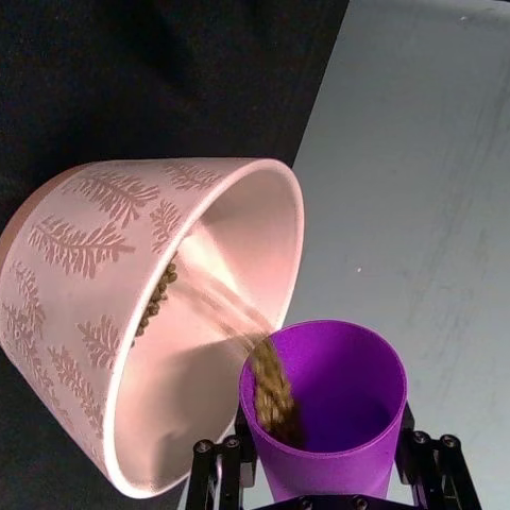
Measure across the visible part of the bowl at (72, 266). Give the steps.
Actual span ≈ 9.6 cm
Opposite edges: (68, 433), (199, 158)
Span in the image = √((199 - 68)² + (433 - 158)²) = 305 px
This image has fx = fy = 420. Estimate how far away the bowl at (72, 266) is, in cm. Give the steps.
Distance from the camera = focal length × actual span / span in the image = 420 × 9.6 / 305 = 13.2 cm
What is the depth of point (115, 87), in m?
0.17
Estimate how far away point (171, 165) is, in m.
0.14
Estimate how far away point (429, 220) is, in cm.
62.0
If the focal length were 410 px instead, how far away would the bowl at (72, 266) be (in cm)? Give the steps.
Distance from the camera = focal length × actual span / span in the image = 410 × 9.6 / 305 = 12.9 cm
